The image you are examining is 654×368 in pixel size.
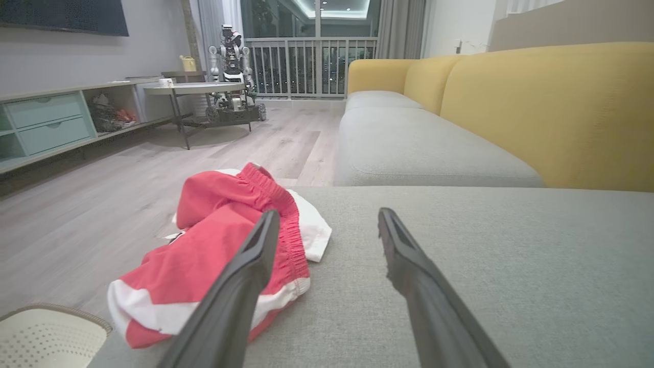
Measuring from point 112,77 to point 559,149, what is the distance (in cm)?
295.9

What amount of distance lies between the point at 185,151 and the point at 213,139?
0.331 m

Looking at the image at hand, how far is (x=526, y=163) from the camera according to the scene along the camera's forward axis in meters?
0.717

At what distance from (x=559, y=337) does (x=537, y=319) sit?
2.1 cm

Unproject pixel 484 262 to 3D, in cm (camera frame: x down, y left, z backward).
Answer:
(10.3, -18.9, -29.2)

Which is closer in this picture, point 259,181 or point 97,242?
point 259,181

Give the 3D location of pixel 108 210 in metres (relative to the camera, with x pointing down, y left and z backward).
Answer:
(0.166, 1.033, -1.158)

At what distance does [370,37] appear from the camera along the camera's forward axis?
11.020 feet

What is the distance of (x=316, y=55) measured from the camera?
3557mm

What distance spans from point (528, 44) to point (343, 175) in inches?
50.71

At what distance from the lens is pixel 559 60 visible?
0.698m

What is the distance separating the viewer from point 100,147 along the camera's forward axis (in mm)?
2022

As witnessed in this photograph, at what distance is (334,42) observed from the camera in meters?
3.489

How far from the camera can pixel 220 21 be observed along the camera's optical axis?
335.6 centimetres

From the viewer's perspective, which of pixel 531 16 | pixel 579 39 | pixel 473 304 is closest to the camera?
pixel 473 304

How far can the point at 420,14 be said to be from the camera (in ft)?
10.051

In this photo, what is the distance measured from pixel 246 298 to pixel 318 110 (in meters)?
3.491

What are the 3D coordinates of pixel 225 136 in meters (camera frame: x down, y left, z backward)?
(-0.363, 0.918, -2.305)

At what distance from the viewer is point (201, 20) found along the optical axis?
3.128 meters

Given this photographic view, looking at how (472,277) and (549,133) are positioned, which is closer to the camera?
(472,277)

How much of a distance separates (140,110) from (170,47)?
1166mm

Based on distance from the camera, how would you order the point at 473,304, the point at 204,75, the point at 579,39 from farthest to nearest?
the point at 204,75 → the point at 579,39 → the point at 473,304
